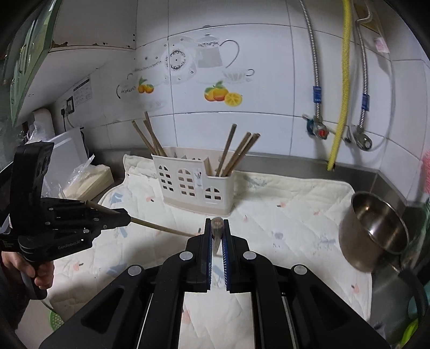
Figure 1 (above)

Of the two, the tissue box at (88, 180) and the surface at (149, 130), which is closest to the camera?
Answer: surface at (149, 130)
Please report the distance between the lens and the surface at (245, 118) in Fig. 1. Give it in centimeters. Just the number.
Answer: 39.9
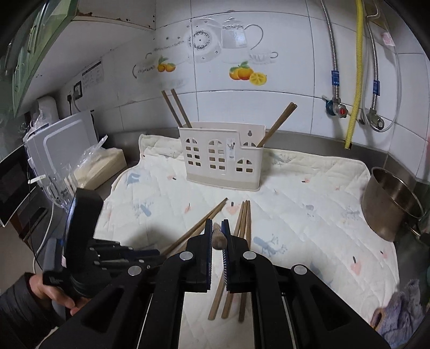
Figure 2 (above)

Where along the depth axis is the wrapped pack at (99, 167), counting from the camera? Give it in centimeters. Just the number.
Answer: 46.0
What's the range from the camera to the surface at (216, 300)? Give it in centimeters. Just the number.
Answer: 17.4
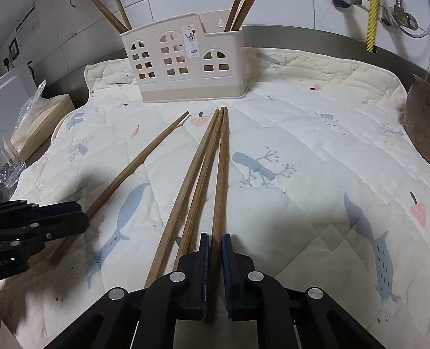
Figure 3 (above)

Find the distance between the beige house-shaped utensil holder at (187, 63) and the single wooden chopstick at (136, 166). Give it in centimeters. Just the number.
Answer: 17.3
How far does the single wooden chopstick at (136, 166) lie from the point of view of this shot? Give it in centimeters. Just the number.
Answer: 19.7
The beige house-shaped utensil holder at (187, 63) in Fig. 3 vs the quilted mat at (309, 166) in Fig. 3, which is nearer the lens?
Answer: quilted mat
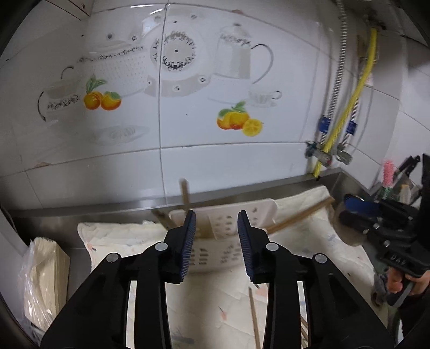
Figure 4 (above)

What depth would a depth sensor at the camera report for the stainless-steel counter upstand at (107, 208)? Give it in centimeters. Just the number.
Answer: 27.7
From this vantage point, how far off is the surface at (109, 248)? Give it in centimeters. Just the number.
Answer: 28.0
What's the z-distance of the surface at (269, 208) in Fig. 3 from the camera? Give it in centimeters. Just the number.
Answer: 13.9
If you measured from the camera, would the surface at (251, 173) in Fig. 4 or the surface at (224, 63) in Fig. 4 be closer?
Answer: surface at (224, 63) in Fig. 4
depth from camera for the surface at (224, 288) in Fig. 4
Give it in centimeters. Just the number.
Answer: 27.6
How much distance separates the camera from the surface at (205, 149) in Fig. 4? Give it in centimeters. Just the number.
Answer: 30.6
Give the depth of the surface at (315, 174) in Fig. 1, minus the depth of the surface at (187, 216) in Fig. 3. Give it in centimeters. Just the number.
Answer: 24.6
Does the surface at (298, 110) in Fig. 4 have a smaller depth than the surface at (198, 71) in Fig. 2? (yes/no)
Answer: yes
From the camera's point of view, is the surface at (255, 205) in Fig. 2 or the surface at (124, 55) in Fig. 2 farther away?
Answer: surface at (124, 55) in Fig. 2
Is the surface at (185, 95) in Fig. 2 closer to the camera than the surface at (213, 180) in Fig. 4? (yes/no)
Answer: no
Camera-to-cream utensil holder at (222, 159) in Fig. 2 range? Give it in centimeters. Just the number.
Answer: 36.0
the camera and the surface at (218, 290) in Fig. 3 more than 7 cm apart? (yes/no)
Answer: yes
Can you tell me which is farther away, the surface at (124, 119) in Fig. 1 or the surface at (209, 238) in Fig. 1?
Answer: surface at (124, 119) in Fig. 1
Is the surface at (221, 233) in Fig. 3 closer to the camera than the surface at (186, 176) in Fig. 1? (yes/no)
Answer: yes
